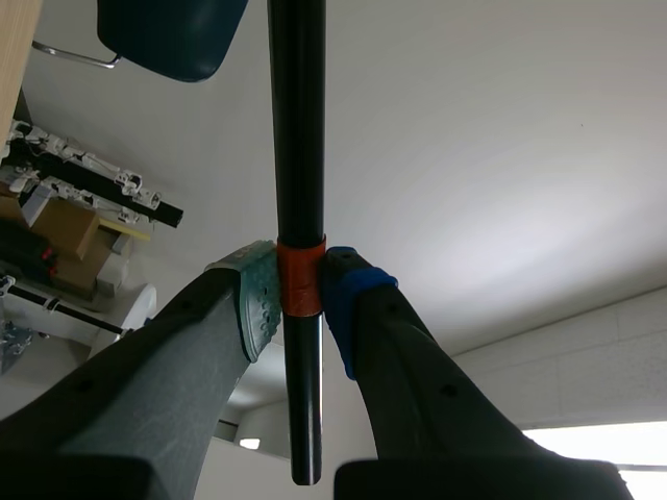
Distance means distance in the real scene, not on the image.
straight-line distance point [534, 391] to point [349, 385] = 117 cm
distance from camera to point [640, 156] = 111 cm
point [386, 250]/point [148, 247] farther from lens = point [148, 247]
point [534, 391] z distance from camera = 186 cm
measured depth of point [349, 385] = 266 cm
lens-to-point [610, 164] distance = 115 cm
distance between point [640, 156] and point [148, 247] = 229 cm
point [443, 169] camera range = 133 cm
